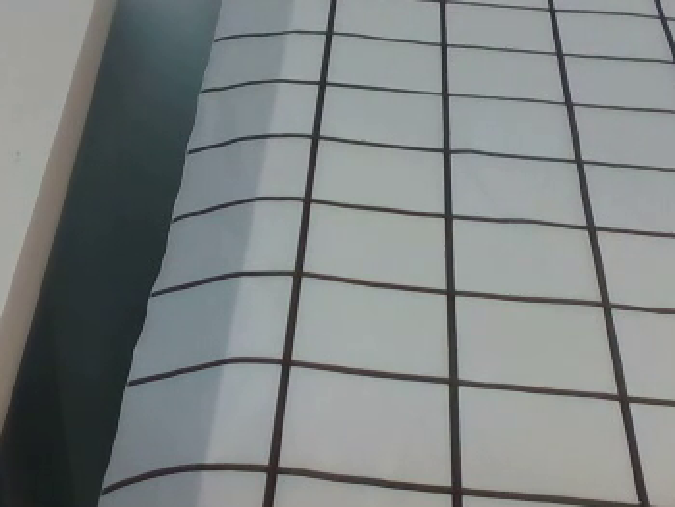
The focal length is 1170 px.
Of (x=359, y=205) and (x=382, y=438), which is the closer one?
(x=382, y=438)

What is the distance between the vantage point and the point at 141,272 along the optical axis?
2.463 feet

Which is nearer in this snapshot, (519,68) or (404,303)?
(404,303)

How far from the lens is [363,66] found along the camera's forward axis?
0.524m

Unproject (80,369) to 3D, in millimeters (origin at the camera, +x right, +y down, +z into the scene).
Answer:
(-176, 79, 800)

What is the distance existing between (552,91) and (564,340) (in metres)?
0.160

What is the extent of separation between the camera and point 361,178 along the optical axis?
0.461 m

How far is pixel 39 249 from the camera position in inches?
16.41

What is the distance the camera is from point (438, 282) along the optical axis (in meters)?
0.421

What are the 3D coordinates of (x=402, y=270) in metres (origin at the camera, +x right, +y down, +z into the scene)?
(0.023, 0.006, 0.423)

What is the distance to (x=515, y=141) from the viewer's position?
1.618 ft

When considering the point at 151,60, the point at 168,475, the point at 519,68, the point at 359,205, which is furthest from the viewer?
the point at 151,60

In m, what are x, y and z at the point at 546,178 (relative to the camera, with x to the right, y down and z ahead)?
(0.084, -0.030, 0.475)

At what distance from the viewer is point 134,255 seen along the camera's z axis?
29.17 inches

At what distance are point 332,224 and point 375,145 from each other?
56 mm

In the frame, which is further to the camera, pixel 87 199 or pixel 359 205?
pixel 87 199

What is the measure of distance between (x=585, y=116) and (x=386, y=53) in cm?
9.4

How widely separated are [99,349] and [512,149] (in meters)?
0.397

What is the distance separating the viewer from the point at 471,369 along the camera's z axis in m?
0.390

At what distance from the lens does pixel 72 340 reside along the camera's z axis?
0.783 meters

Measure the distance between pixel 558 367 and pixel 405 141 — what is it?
0.427 feet

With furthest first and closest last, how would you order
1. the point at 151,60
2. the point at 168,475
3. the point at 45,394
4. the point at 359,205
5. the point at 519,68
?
the point at 45,394 → the point at 151,60 → the point at 519,68 → the point at 359,205 → the point at 168,475

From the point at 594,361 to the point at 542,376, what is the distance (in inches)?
0.84
